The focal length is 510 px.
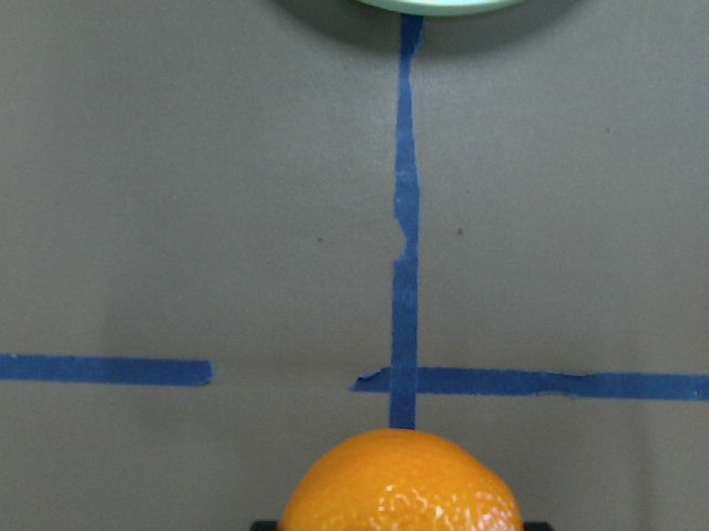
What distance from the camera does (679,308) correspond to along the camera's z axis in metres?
0.200

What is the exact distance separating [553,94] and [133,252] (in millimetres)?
180

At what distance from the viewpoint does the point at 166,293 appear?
0.648ft

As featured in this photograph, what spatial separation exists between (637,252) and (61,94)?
239mm

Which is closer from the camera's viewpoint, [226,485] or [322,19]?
[226,485]

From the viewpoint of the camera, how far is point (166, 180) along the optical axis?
7.98 inches

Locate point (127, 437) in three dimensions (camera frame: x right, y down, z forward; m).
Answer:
(-0.085, 0.065, 0.191)

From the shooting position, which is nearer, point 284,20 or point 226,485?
point 226,485

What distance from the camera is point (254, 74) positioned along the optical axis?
0.208 m

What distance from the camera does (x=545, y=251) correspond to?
0.662 ft

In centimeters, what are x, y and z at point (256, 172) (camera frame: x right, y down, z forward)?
(-4.0, -3.7, 20.4)

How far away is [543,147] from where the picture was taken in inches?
8.14

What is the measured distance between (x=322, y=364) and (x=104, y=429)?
0.279ft

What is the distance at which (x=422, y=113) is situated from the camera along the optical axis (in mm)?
207

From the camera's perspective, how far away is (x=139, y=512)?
18.8cm

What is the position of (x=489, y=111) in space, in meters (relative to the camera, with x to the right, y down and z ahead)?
(0.054, -0.062, 0.208)

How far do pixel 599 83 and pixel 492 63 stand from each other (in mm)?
45

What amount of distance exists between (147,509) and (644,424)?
0.620 ft

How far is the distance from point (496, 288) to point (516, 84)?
8.4 centimetres

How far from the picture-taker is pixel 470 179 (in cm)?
20.5
